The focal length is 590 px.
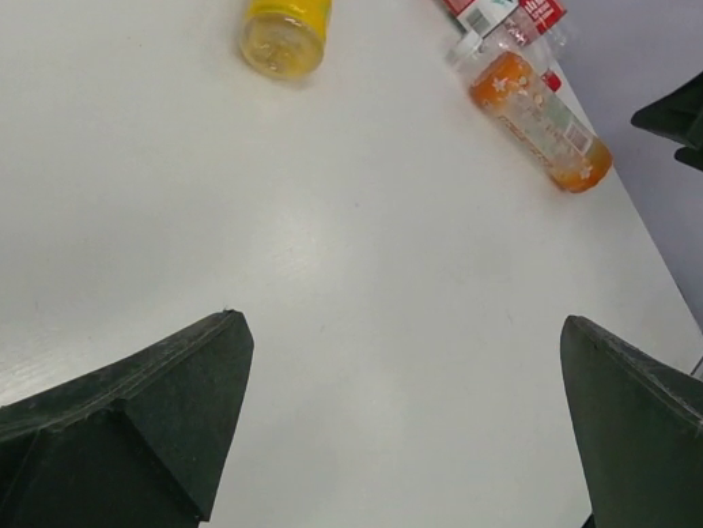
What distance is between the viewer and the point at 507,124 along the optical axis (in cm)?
63.1

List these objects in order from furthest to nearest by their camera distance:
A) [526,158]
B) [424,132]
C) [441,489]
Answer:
[526,158]
[424,132]
[441,489]

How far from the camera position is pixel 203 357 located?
125 millimetres

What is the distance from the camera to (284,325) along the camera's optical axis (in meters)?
0.468

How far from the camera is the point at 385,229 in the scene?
21.16 inches

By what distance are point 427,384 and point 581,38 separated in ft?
1.677

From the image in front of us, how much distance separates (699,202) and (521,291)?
32.3 cm

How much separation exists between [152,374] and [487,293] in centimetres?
50.3

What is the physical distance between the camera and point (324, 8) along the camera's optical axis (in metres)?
0.488

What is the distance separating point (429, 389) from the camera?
514mm

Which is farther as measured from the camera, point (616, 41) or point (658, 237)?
point (658, 237)

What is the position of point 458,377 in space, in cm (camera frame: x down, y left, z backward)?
(10.4, -9.9, -53.3)

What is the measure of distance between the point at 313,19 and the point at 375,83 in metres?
0.122

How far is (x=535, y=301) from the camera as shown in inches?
23.85

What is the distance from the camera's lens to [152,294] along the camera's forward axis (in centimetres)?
42.9

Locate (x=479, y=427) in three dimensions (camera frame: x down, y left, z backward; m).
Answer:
(0.150, -0.118, -0.529)

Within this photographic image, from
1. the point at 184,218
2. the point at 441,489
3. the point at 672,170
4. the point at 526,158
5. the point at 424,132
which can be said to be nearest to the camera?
the point at 184,218

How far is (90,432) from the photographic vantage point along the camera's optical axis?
0.086 metres

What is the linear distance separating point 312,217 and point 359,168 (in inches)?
2.86

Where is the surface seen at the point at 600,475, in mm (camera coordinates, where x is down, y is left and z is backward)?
(41, -48, -109)

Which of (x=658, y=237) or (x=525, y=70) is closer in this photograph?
(x=525, y=70)

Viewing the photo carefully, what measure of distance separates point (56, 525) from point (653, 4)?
2.550 feet
